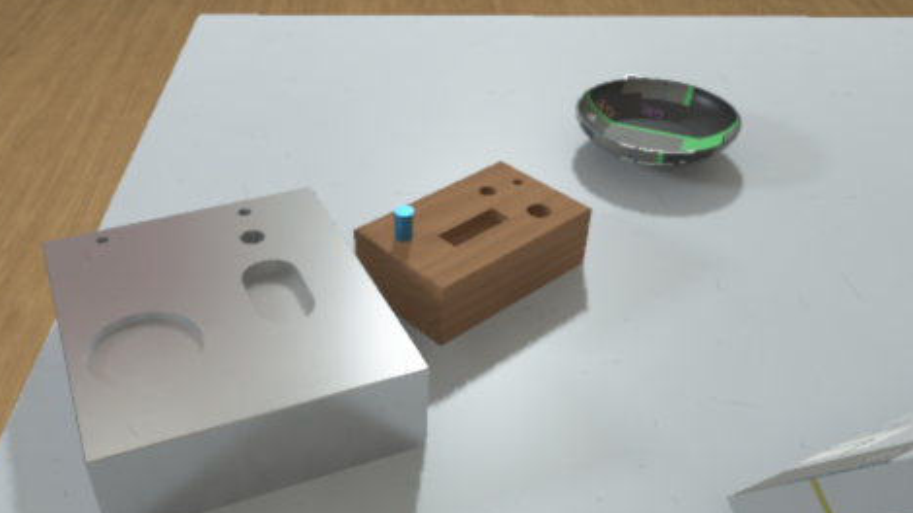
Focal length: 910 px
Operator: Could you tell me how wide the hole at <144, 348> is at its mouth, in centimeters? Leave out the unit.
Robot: 3.9
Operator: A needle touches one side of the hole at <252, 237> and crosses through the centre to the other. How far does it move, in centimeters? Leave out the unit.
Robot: 1.0
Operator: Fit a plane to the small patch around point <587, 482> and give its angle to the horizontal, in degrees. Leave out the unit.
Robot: 0
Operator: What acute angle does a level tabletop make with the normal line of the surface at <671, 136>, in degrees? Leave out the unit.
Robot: 90
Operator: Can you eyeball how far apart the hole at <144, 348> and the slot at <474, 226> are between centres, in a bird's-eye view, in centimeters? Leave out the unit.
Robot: 14.4
